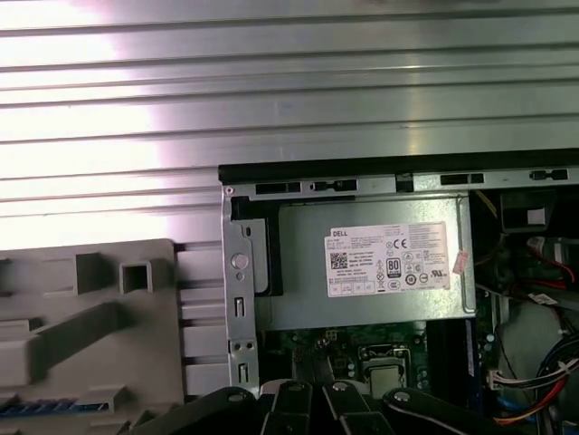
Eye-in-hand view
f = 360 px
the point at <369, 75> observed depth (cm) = 39
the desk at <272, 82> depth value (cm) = 38
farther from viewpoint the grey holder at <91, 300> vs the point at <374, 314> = grey holder at <91, 300>
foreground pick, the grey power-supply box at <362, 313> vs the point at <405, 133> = grey power-supply box at <362, 313>
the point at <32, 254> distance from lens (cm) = 37
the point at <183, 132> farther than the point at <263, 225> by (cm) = 17
